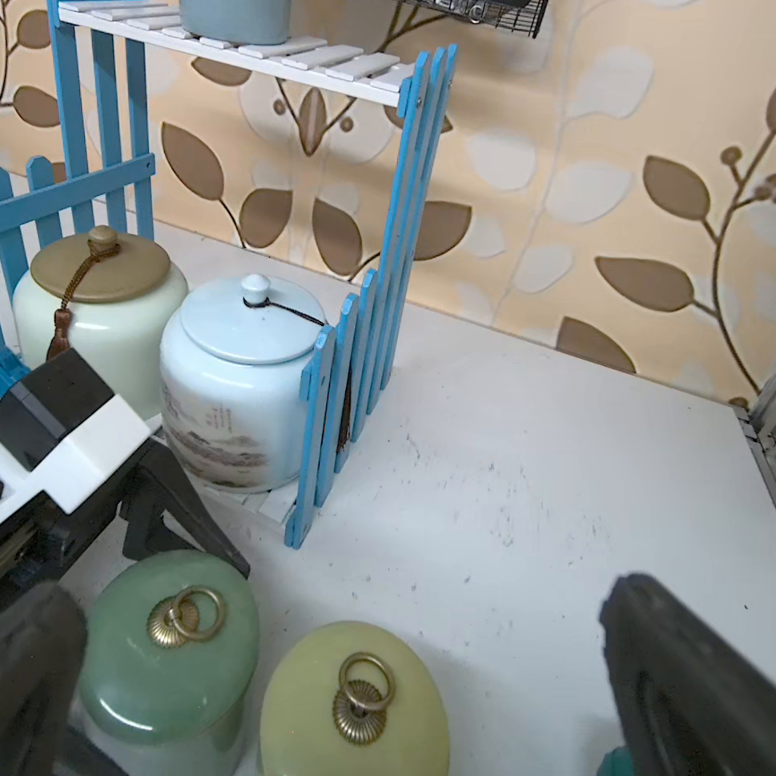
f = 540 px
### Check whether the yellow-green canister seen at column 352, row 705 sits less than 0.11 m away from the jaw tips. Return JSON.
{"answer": false}

